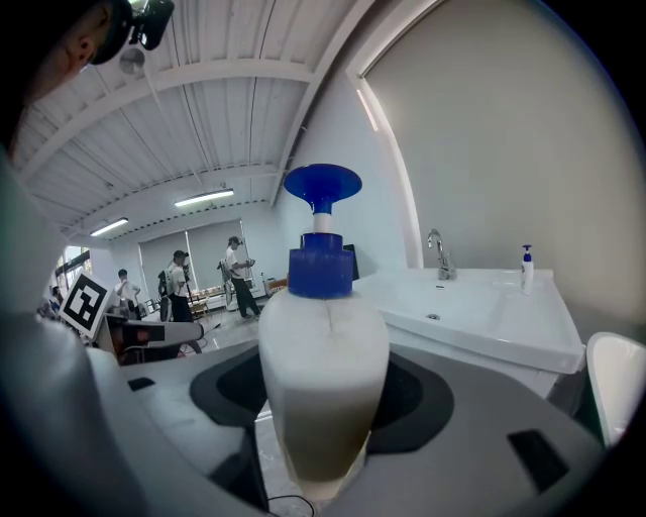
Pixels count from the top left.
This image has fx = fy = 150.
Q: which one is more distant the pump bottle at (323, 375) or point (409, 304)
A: Point (409, 304).
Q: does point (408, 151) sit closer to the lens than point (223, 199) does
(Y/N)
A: Y.
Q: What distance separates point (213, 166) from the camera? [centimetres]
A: Around 204.8 cm.
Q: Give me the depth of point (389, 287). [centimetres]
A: Around 71.1 cm.
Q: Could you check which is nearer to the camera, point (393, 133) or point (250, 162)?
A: Point (393, 133).
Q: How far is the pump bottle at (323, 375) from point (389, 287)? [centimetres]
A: Around 73.5 cm.
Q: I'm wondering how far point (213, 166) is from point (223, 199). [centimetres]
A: Around 139.1 cm.
